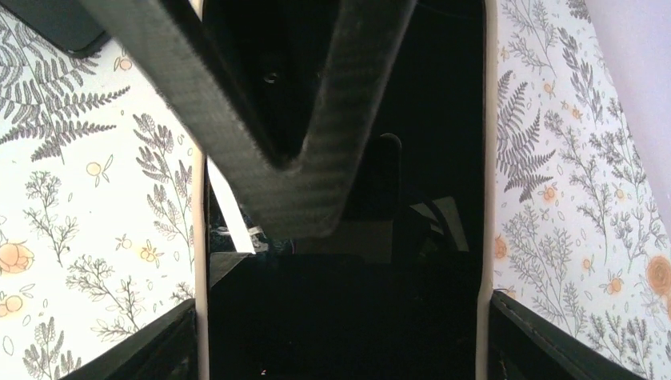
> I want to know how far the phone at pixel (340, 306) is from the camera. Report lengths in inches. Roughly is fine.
about 3 in
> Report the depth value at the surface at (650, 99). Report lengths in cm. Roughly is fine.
about 35 cm
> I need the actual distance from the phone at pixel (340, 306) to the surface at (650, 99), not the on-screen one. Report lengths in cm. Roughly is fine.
about 44 cm
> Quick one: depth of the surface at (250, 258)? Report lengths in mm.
about 88 mm
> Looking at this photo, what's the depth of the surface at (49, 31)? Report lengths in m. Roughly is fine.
about 0.22 m
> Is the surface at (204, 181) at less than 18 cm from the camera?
yep
